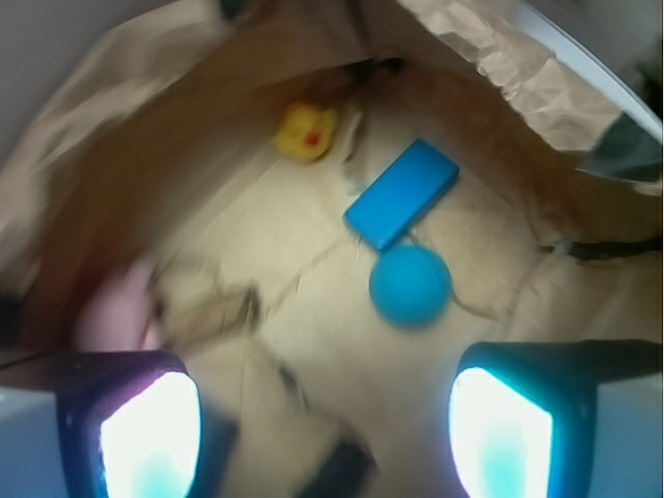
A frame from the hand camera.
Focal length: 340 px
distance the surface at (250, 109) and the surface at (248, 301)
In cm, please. ~10.6 cm.
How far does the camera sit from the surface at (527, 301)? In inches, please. ~6.9 in.
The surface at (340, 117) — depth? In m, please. ~0.205 m.
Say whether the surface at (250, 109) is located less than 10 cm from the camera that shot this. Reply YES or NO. NO.
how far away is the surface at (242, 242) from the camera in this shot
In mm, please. ~201 mm.
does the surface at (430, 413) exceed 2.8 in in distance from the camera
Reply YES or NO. YES.
